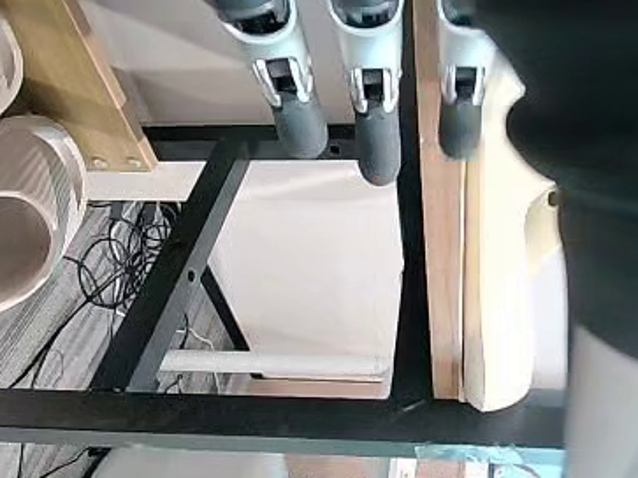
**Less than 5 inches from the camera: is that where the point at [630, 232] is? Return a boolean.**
true

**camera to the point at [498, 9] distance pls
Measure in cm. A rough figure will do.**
6 centimetres

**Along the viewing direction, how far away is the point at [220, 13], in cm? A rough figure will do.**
9 centimetres

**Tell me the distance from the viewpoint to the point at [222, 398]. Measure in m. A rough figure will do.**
0.28 metres

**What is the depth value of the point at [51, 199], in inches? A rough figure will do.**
15 inches

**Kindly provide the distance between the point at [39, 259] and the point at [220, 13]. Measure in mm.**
330 millimetres

